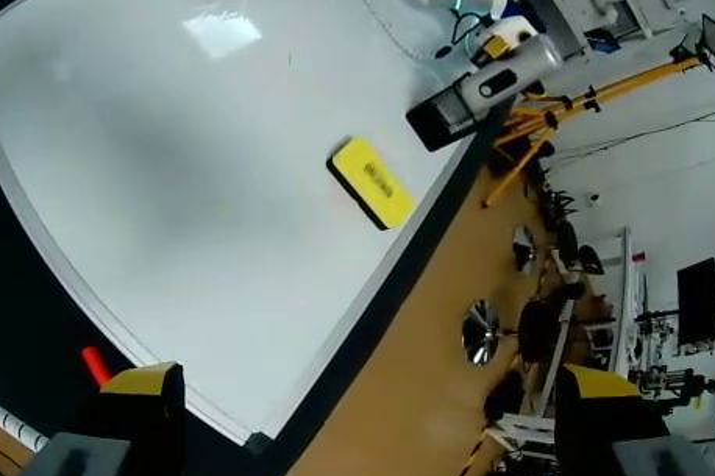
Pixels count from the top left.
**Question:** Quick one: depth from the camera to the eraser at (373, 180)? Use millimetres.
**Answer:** Its depth is about 371 mm.

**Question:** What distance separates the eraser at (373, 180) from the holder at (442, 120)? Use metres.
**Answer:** Roughly 0.159 m in a straight line.

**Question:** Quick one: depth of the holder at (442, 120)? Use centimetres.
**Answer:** That's 44.6 cm.

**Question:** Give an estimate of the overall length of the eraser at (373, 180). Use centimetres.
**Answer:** Around 11.6 cm, longest side.

